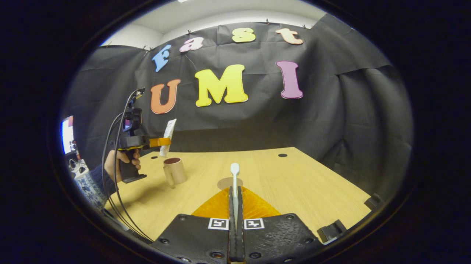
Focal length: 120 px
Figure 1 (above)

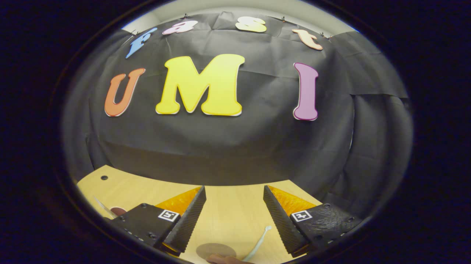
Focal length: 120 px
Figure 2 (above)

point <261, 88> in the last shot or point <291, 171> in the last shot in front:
Point <261, 88> in the last shot
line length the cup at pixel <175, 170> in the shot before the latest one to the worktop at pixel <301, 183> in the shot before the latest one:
17 in
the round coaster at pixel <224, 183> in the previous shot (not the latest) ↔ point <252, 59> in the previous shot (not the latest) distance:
34 in
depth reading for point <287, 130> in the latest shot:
18 in
